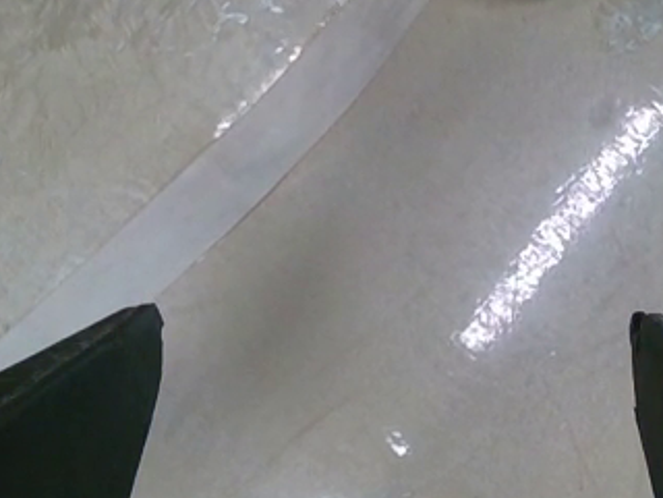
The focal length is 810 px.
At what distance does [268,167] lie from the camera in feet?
0.928

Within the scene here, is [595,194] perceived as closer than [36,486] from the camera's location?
No

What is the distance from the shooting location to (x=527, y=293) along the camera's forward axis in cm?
29.0

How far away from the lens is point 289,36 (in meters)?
0.282

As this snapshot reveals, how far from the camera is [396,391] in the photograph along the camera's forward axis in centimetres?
28.8

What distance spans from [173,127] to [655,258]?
0.181m

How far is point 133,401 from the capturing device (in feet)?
0.461

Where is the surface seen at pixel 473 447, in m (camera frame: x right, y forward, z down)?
(0.051, 0.290, 0.071)

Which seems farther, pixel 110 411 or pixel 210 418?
pixel 210 418

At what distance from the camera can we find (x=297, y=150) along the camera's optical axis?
28.3cm

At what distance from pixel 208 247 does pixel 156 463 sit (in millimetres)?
74

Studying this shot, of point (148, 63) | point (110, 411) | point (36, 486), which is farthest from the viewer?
point (148, 63)

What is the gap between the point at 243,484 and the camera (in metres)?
0.286

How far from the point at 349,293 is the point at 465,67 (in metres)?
0.091

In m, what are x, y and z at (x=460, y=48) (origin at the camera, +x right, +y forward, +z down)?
(0.047, 0.286, -0.072)

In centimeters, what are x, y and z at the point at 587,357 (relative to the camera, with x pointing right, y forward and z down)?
(9.5, 29.2, 4.0)

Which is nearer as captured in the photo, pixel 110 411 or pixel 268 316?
pixel 110 411

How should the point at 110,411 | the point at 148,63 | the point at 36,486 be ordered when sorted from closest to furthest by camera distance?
the point at 36,486 → the point at 110,411 → the point at 148,63

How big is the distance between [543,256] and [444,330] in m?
0.046

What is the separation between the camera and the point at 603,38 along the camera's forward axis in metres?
0.289

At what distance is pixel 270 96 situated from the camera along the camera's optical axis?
0.282m

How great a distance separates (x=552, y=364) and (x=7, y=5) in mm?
224
